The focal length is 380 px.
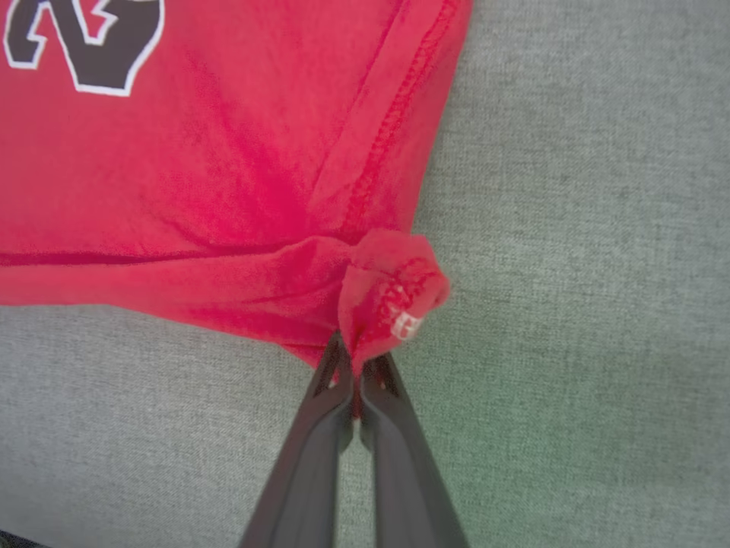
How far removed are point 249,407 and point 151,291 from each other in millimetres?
53

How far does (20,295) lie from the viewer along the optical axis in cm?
13.9

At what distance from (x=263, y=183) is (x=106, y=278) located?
0.220 ft

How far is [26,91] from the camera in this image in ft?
0.448

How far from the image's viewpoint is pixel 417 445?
0.063 m

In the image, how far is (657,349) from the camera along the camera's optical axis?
11.2 centimetres

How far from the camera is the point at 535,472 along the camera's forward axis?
0.115m

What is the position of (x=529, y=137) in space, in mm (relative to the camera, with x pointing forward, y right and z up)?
(119, 52, 43)

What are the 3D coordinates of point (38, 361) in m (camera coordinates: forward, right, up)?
(0.139, -0.128, -0.035)

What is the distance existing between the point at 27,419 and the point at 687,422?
0.763ft

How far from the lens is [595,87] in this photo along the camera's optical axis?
11.9 cm

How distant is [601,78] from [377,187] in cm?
8.0

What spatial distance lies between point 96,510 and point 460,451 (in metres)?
0.142

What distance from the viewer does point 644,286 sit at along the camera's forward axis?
0.372 ft

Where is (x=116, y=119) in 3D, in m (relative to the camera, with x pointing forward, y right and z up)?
(0.132, -0.091, 0.056)

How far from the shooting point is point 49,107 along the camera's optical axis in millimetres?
135

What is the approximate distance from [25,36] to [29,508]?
19.3cm

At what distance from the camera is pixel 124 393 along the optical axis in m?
0.135
